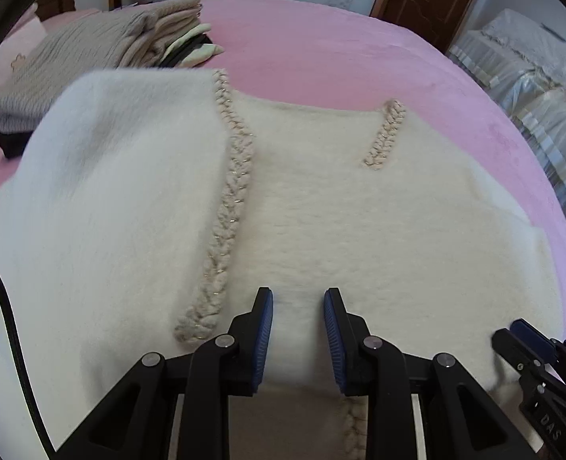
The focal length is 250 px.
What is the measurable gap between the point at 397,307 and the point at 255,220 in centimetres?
9.9

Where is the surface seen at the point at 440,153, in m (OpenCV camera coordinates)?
(0.161, -0.080, 0.204)

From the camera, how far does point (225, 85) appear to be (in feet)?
0.63

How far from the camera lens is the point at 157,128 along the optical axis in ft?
0.54

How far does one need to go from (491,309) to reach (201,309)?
0.679 feet

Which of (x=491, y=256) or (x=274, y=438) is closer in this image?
(x=274, y=438)

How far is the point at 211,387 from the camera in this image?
5.6 cm

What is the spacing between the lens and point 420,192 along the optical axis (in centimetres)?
17.6

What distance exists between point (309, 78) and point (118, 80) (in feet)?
0.73

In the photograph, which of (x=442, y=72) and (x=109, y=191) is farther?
(x=442, y=72)

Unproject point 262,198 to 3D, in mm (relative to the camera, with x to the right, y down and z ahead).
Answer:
(-13, -19, 152)

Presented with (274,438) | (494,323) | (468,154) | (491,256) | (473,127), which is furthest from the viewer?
(473,127)

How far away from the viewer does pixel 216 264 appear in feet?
0.39

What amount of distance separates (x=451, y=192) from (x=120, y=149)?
28.2 centimetres

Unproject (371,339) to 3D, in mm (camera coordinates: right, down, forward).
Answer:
(31, 39, 77)

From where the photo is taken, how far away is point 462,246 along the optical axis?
15.7cm

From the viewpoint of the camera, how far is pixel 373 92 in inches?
10.70

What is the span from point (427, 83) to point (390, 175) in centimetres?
35.4

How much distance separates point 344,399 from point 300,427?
0.088 ft

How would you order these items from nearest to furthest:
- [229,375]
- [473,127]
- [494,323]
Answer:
[229,375] < [494,323] < [473,127]

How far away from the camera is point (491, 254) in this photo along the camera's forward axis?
0.16 meters

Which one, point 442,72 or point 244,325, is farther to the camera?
point 442,72

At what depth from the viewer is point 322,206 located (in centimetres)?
15.6
